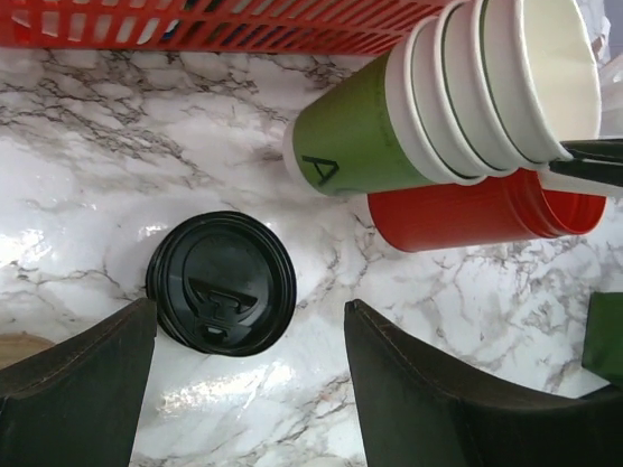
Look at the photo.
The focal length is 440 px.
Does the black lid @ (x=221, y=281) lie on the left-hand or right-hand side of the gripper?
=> Left, judging by the image.
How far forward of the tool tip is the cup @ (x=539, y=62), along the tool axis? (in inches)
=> Looks like 5.2 inches.
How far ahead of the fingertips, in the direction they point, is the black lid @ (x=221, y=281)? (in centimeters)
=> Looks like 8.7 centimeters.
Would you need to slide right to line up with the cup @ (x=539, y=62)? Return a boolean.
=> True
